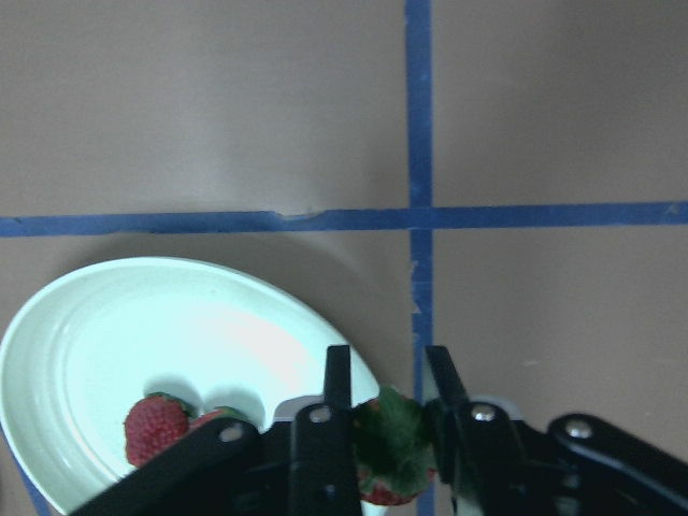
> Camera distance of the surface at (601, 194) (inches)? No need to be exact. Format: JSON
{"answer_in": 8}
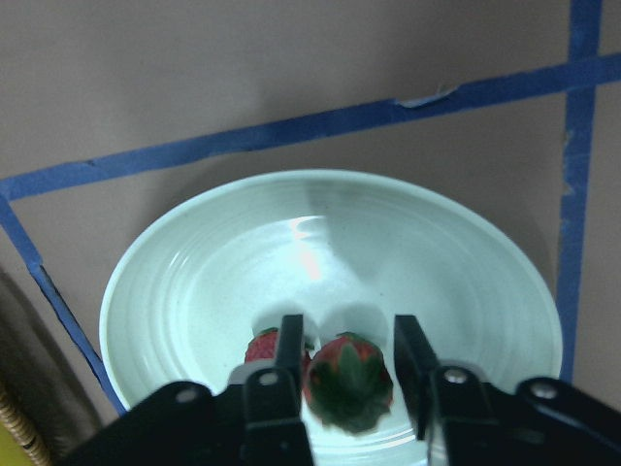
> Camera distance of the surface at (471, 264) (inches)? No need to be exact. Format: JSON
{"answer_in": 7}
